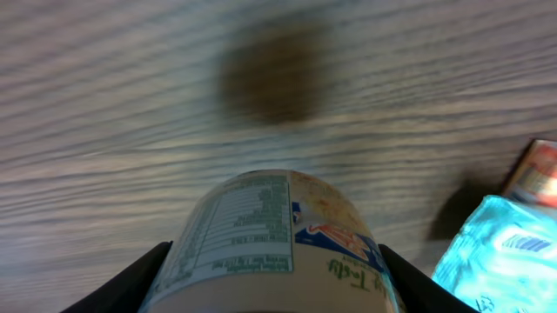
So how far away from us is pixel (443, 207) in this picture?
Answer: 18.3 centimetres or so.
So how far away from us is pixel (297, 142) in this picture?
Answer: 16.3 centimetres or so.
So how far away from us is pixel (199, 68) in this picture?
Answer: 14.5 centimetres or so.
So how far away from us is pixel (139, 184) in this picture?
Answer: 17.5 centimetres or so.
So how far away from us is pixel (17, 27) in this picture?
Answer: 13.7 centimetres or so.
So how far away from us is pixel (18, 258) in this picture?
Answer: 20.2 centimetres or so.
